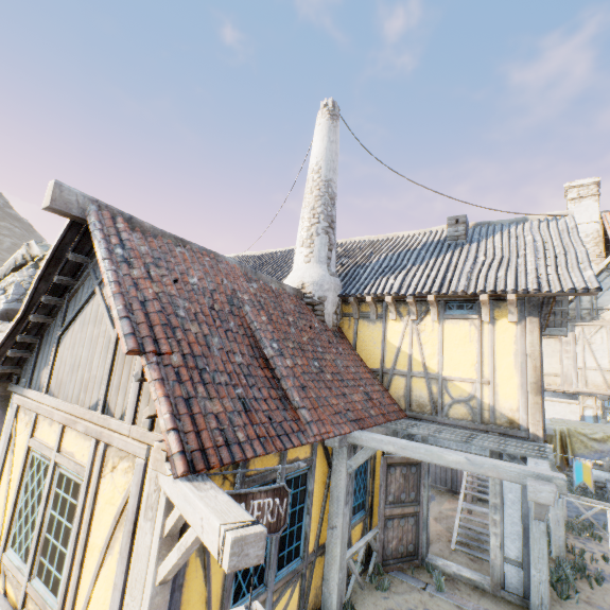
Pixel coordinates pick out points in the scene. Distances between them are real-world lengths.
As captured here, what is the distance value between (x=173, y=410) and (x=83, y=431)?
1665 mm

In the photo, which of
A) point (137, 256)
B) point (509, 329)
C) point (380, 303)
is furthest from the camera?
point (380, 303)

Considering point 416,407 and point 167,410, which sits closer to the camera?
point 167,410

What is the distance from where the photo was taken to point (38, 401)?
4840mm

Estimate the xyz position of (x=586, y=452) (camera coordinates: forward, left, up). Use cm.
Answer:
(856, -676, -354)

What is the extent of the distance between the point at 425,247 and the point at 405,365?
398cm

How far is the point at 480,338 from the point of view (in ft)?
25.5

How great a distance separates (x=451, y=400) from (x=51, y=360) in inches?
306

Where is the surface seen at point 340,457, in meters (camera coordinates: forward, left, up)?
(5.85, -0.58, -2.57)

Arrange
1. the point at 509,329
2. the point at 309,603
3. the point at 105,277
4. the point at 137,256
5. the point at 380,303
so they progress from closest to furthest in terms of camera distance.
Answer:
the point at 105,277 < the point at 137,256 < the point at 309,603 < the point at 509,329 < the point at 380,303

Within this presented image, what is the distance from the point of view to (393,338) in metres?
8.85

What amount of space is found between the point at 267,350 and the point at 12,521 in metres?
4.13

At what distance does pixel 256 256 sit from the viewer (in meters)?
15.5

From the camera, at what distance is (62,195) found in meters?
4.17

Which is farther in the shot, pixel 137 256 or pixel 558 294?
pixel 558 294

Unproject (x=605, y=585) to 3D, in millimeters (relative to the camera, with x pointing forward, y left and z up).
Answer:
(7749, -6437, -6003)

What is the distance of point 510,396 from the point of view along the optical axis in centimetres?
732

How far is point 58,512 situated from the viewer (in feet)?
13.2

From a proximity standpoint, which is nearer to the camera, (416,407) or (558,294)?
(558,294)

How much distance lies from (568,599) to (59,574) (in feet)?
29.3

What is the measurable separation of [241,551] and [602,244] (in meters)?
21.7

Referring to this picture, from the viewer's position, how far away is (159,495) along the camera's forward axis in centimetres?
320

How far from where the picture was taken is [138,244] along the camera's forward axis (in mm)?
4812
